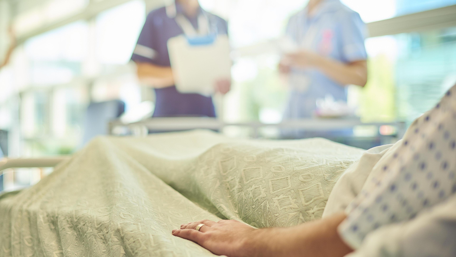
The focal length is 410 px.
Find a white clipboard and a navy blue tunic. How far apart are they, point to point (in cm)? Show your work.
White clipboard: at (199, 62), depth ≈ 154.8 cm
Navy blue tunic: at (160, 57), depth ≈ 177.8 cm
Gap across the image ≈ 19.3 cm
Depth gap = 177.8 − 154.8 = 23.0 cm
Total distance = √(gap across the image² + depth gap²) = √(19.3² + 23.0²) = 30.0 cm
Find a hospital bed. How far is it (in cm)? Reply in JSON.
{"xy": [253, 126], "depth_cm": 153.0}
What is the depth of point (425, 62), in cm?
180.1
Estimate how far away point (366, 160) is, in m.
0.79
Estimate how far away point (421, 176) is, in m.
0.68
